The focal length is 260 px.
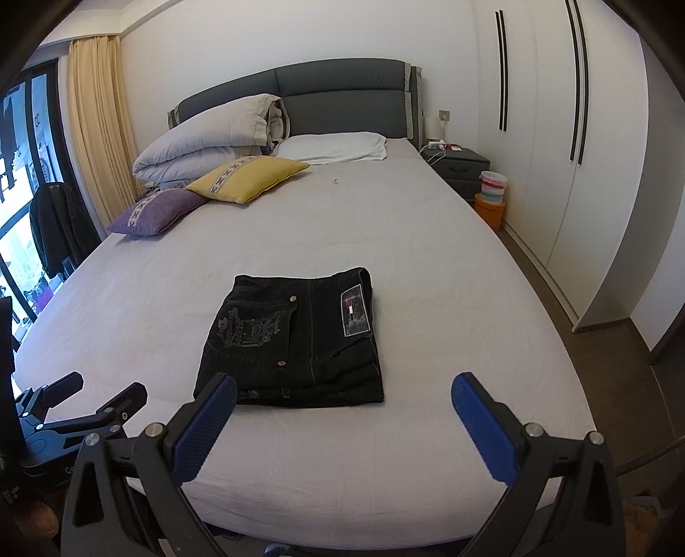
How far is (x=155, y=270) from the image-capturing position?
0.648 m

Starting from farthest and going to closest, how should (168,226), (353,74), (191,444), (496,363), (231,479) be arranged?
(353,74), (168,226), (496,363), (231,479), (191,444)

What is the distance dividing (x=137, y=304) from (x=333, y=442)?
58.7 centimetres

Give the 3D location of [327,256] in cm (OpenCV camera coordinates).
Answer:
(-3.2, -9.4, 58.9)

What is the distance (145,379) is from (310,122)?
7.130 feet

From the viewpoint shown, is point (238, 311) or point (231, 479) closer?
point (231, 479)

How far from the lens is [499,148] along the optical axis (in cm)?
172.1

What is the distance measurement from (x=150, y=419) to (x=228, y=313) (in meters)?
0.225

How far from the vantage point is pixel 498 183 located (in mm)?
1702

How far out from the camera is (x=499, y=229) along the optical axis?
1915 mm

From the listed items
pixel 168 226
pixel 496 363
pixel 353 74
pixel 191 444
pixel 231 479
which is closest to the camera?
pixel 191 444

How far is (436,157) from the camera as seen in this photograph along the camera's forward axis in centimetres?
192.4

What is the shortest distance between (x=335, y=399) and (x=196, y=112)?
2.598 m

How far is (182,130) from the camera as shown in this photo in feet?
4.202

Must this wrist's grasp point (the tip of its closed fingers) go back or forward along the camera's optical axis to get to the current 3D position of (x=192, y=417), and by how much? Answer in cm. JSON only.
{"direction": "back", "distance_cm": 5.2}

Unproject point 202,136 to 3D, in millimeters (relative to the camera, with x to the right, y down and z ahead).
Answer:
(-898, -1036, 1290)

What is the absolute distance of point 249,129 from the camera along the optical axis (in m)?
1.331

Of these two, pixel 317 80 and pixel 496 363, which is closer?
pixel 496 363

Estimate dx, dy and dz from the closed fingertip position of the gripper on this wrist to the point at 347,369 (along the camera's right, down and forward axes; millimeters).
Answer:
(5, 51, 184)

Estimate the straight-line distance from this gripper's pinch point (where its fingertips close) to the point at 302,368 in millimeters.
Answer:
203

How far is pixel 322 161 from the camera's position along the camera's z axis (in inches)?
58.89

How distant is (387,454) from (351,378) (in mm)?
101

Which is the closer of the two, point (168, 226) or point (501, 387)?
point (501, 387)

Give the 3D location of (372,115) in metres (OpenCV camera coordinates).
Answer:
(0.254, -1.534, 1.827)

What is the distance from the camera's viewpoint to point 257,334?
0.372 m

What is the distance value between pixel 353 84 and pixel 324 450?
2393 millimetres

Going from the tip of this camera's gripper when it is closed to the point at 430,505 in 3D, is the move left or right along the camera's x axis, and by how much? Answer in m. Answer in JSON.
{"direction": "right", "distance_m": 0.092}
